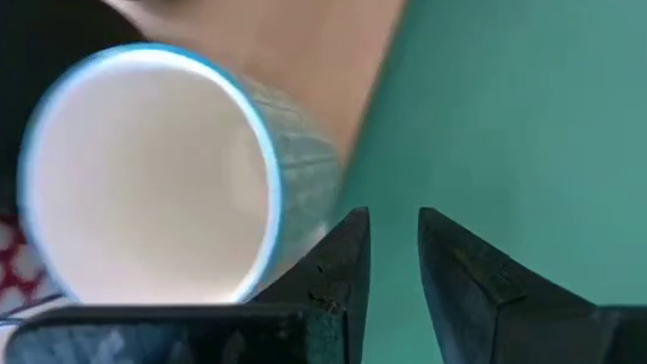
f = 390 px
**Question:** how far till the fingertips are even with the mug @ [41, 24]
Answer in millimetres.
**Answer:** Estimated 58 millimetres.

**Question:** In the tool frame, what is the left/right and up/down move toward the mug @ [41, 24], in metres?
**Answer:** It's 0.130 metres left and 0.052 metres up in the gripper's frame.

